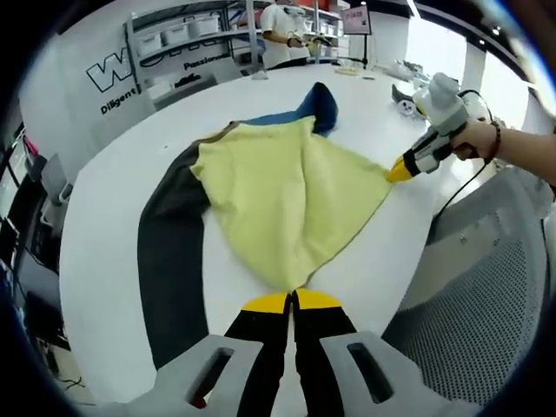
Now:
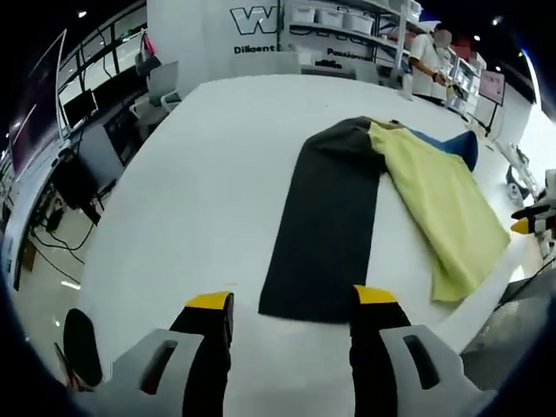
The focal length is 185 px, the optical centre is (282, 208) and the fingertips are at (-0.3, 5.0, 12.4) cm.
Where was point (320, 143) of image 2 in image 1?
[154, 210]
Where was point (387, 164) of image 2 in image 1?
[207, 195]
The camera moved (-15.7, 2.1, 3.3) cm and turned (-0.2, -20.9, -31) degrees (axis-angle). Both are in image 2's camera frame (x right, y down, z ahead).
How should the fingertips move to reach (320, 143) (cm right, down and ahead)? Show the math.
Match in image 1: (154, 210)
Lens distortion: too large to triangulate
Estimated depth ≈ 28.6 cm
Right of the camera ≈ 6.2 cm
Down from the camera ≈ -10.6 cm
Offset = (right, down, depth) - fingertips = (6.2, -10.6, 28.6) - (-0.3, 5.0, 12.4) = (6.5, -15.6, 16.2) cm
Is that point where the fingertips would close? no
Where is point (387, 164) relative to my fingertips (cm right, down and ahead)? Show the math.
Match in image 1: (207, 195)
Lens distortion: too large to triangulate
Estimated depth ≈ 25.2 cm
Right of the camera ≈ 16.7 cm
Down from the camera ≈ -6.9 cm
Offset = (right, down, depth) - fingertips = (16.7, -6.9, 25.2) - (-0.3, 5.0, 12.4) = (17.0, -11.9, 12.8) cm
Is that point where the fingertips would close? no
